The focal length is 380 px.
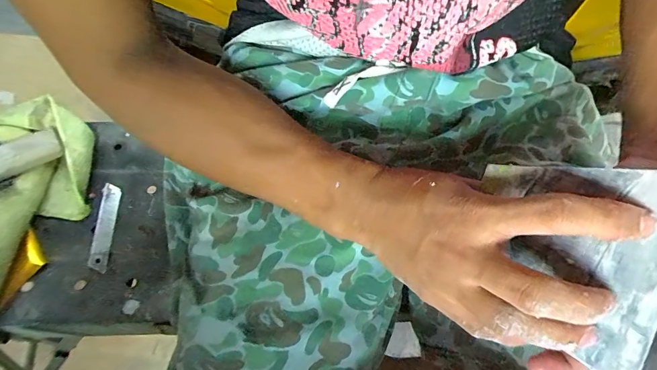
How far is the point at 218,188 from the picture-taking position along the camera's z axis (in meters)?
0.319

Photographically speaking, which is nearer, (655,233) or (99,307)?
(655,233)

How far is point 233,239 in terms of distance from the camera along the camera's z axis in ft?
0.958

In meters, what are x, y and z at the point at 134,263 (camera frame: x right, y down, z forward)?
(-0.206, 0.083, 0.400)

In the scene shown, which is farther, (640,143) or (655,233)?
(640,143)

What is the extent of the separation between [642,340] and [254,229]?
24.4 cm

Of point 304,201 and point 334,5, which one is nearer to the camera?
point 334,5

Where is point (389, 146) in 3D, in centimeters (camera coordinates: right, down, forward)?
(5.0, -3.1, 30.5)

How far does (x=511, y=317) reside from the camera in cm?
19.3

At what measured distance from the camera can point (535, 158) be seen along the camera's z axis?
316 millimetres

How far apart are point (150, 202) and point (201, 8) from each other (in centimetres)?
64.3

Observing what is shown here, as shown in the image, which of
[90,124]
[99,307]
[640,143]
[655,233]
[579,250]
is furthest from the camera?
[90,124]

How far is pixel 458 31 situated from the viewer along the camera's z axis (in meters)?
0.231

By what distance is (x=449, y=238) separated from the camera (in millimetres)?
215

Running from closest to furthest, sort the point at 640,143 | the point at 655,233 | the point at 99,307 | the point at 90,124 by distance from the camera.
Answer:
the point at 655,233 → the point at 640,143 → the point at 99,307 → the point at 90,124

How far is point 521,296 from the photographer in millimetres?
182

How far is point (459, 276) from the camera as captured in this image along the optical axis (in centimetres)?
21.0

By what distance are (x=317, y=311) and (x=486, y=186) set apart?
15.2 cm

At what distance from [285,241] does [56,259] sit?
11.01 inches

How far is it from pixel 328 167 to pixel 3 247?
14.21 inches

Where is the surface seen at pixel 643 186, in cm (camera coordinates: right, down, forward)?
(16.0, 0.1, 19.1)

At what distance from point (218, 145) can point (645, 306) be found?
273 mm

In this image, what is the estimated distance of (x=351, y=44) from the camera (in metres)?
0.263
